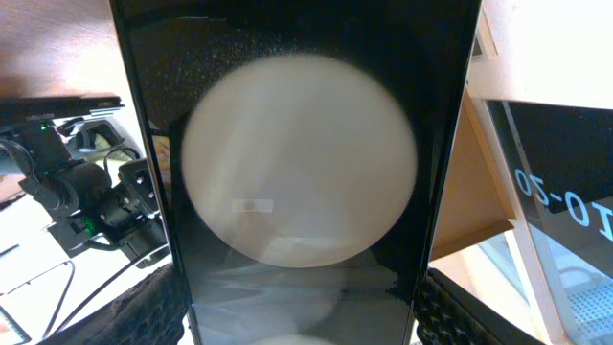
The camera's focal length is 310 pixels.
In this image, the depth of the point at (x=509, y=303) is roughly 62 inches.
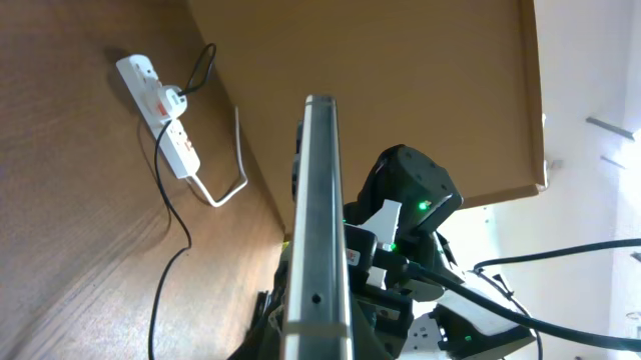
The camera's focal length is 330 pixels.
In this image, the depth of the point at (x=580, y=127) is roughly 103 inches.
